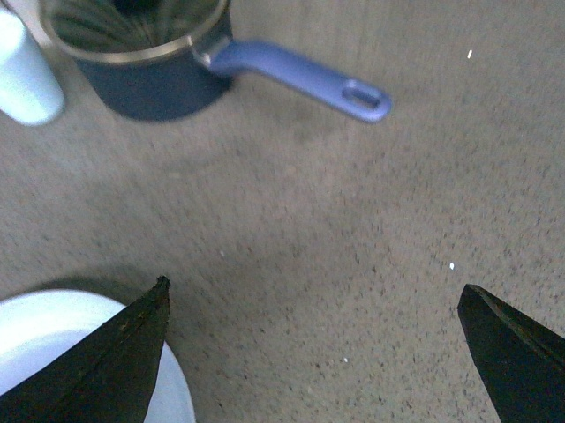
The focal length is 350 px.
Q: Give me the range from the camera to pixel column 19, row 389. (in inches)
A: Around 2.4 in.
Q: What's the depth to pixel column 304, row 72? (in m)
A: It's roughly 0.261 m from the lens.
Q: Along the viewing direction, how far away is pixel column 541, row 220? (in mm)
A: Its depth is about 303 mm.
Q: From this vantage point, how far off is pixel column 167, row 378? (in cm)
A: 23.0 cm.
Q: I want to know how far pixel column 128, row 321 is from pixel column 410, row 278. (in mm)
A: Somewhere around 247 mm.
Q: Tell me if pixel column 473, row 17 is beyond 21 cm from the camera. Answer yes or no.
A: yes
